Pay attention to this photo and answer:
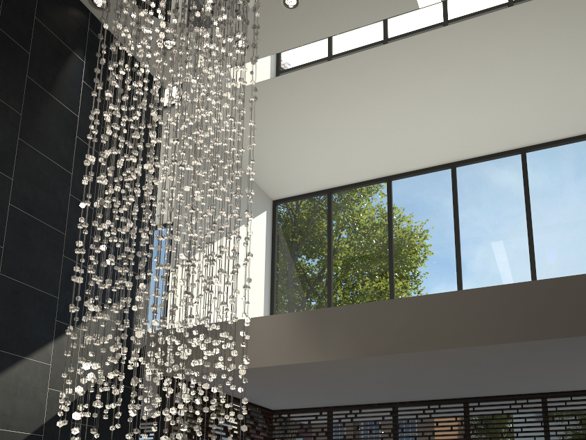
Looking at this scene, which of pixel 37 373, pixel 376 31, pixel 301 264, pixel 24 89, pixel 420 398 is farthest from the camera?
pixel 301 264

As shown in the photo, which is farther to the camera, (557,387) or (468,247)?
(468,247)

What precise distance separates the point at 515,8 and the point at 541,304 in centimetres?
284

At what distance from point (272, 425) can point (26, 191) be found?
429cm

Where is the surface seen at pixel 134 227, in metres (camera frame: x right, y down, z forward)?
(-1.20, 0.07, 4.72)

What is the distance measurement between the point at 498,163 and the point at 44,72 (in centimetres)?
529

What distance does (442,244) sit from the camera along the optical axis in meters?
7.75

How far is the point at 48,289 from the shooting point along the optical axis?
190 inches

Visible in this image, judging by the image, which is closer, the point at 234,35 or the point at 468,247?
the point at 234,35

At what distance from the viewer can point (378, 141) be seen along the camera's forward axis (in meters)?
7.82

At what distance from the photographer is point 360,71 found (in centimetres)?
676

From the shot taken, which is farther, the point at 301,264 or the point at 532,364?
the point at 301,264

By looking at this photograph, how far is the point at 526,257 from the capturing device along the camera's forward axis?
7.22m

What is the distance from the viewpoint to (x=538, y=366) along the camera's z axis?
17.4 feet

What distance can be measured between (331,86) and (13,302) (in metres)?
4.04

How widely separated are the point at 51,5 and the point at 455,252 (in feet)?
16.4

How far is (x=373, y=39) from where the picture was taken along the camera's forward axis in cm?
637

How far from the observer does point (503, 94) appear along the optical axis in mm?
7008

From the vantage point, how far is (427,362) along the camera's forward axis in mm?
5217

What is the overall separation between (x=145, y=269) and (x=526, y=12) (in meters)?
4.30

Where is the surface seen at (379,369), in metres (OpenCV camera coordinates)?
(0.82, 1.38, 5.48)

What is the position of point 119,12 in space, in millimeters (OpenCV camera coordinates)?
(-1386, -1603, 5416)

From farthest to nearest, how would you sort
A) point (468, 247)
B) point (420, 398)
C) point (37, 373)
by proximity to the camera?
point (468, 247), point (420, 398), point (37, 373)
